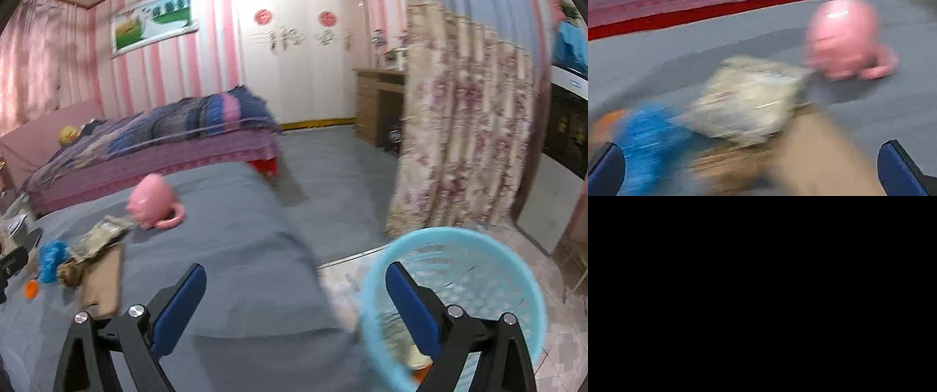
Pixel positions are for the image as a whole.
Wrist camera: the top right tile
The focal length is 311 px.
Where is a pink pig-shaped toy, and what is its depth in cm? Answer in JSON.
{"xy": [844, 40], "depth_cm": 31.7}
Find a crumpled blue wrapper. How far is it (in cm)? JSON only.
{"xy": [649, 141], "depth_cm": 24.1}
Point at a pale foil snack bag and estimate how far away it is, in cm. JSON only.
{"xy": [749, 106], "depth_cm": 29.2}
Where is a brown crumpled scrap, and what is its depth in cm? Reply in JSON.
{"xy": [729, 171], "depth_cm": 21.8}
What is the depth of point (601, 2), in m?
1.157
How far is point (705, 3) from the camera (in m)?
1.215
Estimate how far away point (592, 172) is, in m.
0.082
